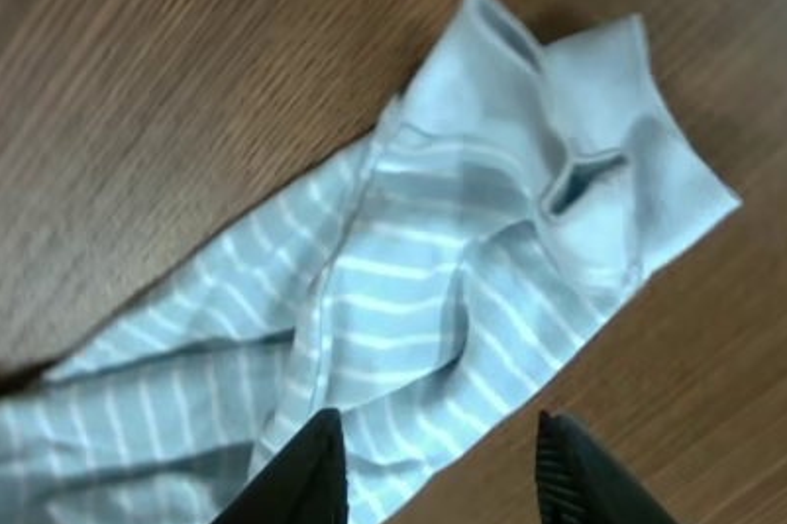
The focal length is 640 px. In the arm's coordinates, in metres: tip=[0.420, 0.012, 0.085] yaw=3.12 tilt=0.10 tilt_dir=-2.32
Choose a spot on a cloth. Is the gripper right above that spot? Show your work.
Cloth: at (395, 299)
Going straight down, the gripper lands at: (438, 237)
Gap right in the image ≈ -0.011 m
Gap up in the image ≈ -0.015 m
Image right, in the arm's axes = (cos(yaw), sin(yaw)) = (cos(3.12), sin(3.12)) = (-1.000, 0.022)
Image up, in the arm's axes = (-sin(yaw), cos(yaw)) = (-0.022, -1.000)
Move = gap right × image right + gap up × image up = -0.011 × (-1.000, 0.022) + (-0.015) × (-0.022, -1.000) = (0.011, 0.015) m
Target = tip + move = (0.420, 0.012) + (0.011, 0.015) = (0.431, 0.027) m
Length of the move = √(0.011² + 0.015²) = 0.019 m
Lined up (within 0.02 m)? 0.019 < 0.02, so yes
